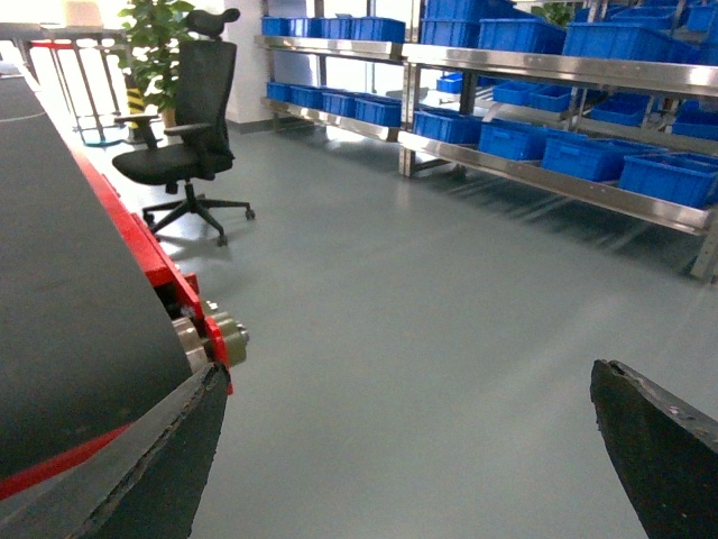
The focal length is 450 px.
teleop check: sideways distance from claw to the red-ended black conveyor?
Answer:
Probably 0.284 m to the left.
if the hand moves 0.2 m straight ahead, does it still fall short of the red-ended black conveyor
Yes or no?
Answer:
Yes
